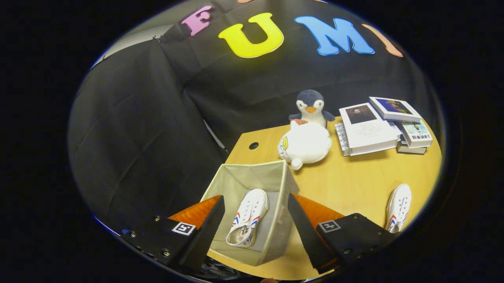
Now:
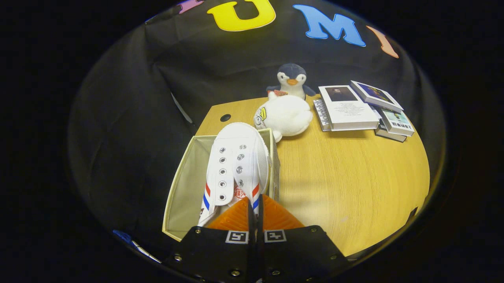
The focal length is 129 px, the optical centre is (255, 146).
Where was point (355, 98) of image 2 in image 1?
[374, 116]
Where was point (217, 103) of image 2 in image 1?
[246, 131]
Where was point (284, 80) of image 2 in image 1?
[303, 108]
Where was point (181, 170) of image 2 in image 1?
[207, 192]
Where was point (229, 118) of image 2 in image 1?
[257, 146]
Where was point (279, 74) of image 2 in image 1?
[298, 102]
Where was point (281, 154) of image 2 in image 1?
[301, 181]
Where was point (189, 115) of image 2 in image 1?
[221, 141]
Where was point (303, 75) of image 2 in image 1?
[320, 101]
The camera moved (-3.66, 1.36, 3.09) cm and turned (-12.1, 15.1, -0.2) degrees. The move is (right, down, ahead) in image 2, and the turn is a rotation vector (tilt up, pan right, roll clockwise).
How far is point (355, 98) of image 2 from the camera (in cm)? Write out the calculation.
Match in image 1: (374, 116)
Lens distortion: too large to triangulate
Estimated depth ≈ 34.5 cm
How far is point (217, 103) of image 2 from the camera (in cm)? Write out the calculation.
Match in image 1: (246, 131)
Lens distortion: too large to triangulate
Estimated depth ≈ 76.9 cm
